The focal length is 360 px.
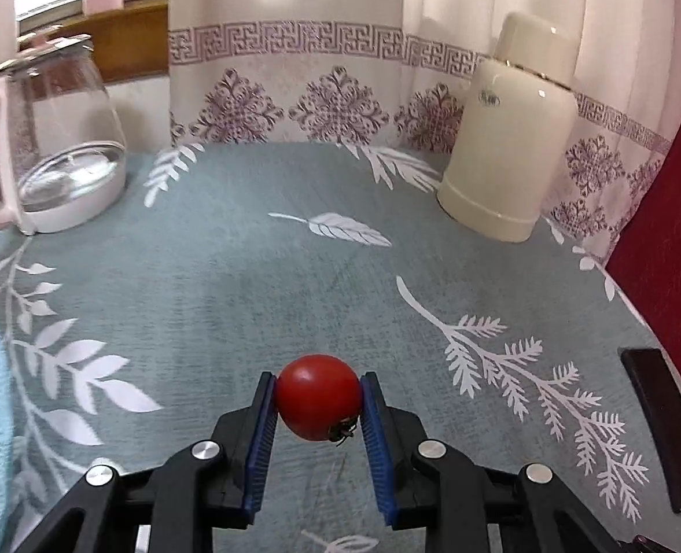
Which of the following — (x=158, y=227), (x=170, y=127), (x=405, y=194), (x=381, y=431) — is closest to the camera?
(x=381, y=431)

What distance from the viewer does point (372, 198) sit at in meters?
0.378

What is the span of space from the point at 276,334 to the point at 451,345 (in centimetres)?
11.9

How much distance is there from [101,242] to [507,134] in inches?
15.58

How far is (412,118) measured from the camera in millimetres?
539

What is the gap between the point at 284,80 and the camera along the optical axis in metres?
0.457

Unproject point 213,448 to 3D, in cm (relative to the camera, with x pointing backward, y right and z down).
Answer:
(-7.5, -3.0, 4.1)

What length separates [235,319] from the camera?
229 mm

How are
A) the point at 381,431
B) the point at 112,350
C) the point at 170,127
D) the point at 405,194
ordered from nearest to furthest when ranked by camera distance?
the point at 381,431, the point at 112,350, the point at 405,194, the point at 170,127

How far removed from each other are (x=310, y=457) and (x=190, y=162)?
366 mm

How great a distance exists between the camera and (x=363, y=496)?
15.5 cm

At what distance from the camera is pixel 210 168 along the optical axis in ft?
1.261

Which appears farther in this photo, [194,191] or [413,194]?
[413,194]

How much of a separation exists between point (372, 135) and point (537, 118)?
0.928 ft

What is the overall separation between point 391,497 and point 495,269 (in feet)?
0.945

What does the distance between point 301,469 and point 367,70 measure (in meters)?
0.494

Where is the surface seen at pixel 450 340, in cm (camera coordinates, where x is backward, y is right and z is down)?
(-24.0, 7.8, 4.4)

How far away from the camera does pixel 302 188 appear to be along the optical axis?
1.216 feet

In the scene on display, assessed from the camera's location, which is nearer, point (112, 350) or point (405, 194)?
point (112, 350)

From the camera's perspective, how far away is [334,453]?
6.78 inches

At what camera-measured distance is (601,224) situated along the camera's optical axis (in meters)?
0.746

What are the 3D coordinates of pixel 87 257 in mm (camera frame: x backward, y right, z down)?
(-251, -217, -19)

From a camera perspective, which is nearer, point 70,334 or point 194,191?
point 70,334
